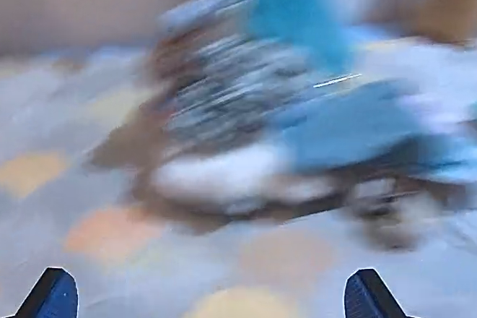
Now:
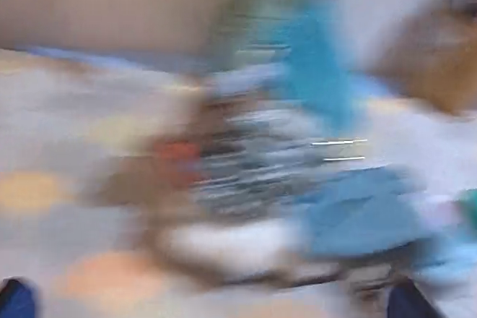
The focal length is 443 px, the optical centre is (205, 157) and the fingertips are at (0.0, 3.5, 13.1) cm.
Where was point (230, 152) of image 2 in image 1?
[199, 81]
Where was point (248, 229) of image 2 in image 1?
[233, 155]
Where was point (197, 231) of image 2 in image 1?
[181, 165]
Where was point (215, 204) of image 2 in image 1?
[191, 132]
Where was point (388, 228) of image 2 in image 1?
[381, 133]
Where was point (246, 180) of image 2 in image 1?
[216, 101]
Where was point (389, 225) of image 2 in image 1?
[382, 130]
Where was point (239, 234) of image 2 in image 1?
[224, 161]
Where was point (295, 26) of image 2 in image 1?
out of view
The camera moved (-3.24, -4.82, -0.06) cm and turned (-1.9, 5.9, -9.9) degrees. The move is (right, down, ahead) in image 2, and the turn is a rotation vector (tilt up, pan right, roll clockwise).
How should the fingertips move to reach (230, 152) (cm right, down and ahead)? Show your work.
Same point in image 1: (199, 81)
Lens distortion: small
Corrected for the turn = (199, 81) rotated by (1.9, -5.9, 9.9) degrees = (168, 62)
Disparity in y = 62 − 152 = -90 px
Pixels from centre = 62 − 157 = -95 px
Depth = (focal length × move down − pixels from centre × move ahead) ÷ disparity = (443 × (-4.82) − (-95) × (-0.06)) ÷ (-90) = (-2135.26 − 5.7) ÷ (-90) = -2140.96 ÷ (-90) = 23.8 cm
Right of the camera = (x − centre x) × depth ÷ focal length = (230 − 205) × 23.8 ÷ 443 = 1.3 cm
Down from the camera = (y − centre y) × depth ÷ focal length = (152 − 157) × 23.8 ÷ 443 = -0.3 cm
From the fingertips = (right, down, depth) − fingertips = (1.3, -0.3, 23.8) − (0.0, 3.5, 13.1) = (1.3, -3.8, 10.7) cm
Between the fingers? no
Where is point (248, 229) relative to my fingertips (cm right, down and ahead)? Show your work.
Same point in image 1: (233, 155)
Lens distortion: small
Corrected for the turn = (233, 155) rotated by (1.9, -5.9, 9.9) degrees = (189, 141)
Disparity in y = 141 − 229 = -88 px
Pixels from centre = 141 − 157 = -16 px
Depth = (focal length × move down − pixels from centre × move ahead) ÷ disparity = (443 × (-4.82) − (-16) × (-0.06)) ÷ (-88) = (-2135.26 − 0.96) ÷ (-88) = -2136.22 ÷ (-88) = 24.3 cm
Right of the camera = (x − centre x) × depth ÷ focal length = (248 − 205) × 24.3 ÷ 443 = 2.4 cm
Down from the camera = (y − centre y) × depth ÷ focal length = (229 − 157) × 24.3 ÷ 443 = 3.9 cm
From the fingertips = (right, down, depth) − fingertips = (2.4, 3.9, 24.3) − (0.0, 3.5, 13.1) = (2.4, 0.4, 11.2) cm
Between the fingers? no
